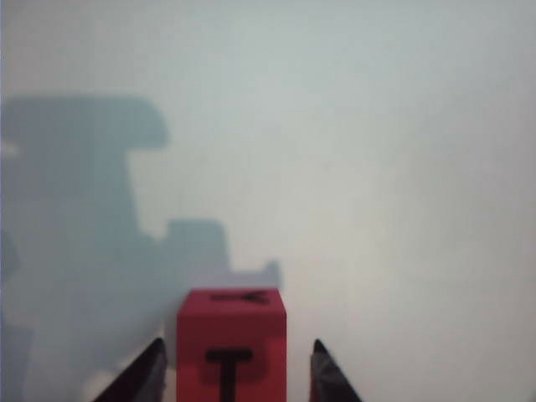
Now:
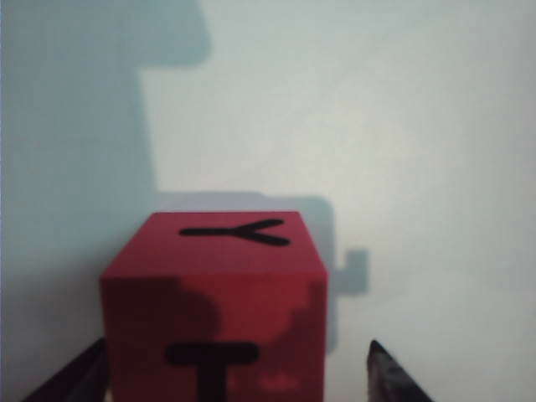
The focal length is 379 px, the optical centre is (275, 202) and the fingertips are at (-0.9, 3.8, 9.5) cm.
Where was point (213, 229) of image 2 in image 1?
[229, 297]
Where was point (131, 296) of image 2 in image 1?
[193, 326]
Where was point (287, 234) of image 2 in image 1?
[270, 299]
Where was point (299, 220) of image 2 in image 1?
[277, 292]
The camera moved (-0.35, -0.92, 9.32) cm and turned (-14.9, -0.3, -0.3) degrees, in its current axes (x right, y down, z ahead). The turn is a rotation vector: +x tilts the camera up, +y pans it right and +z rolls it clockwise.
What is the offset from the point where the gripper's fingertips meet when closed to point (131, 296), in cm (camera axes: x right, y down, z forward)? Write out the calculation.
Same point in image 1: (193, 326)
Lens distortion: small
Without the rotation = (193, 326) rotated by (14.9, 0.3, 0.3) degrees = (199, 223)
Disparity in y = 223 - 296 = -73 px
Pixels from centre = 223 - 202 = 21 px
Depth = (focal length × move down - pixels from centre × move ahead) / disparity = (379 × (-0.92) - 21 × 9.32) / (-73) = (-348.68 - 195.72) / (-73) = -544.4 / (-73) = 7.5 cm
Right of the camera = (x - centre x) × depth / focal length = (131 - 275) × 7.5 / 379 = -2.8 cm
Down from the camera = (y - centre y) × depth / focal length = (296 - 202) × 7.5 / 379 = 1.9 cm
Offset = (right, down, depth) - fingertips = (-2.8, 1.9, 7.5) - (-0.9, 3.8, 9.5) = (-1.9, -1.9, -2.0) cm
Between the fingers? no
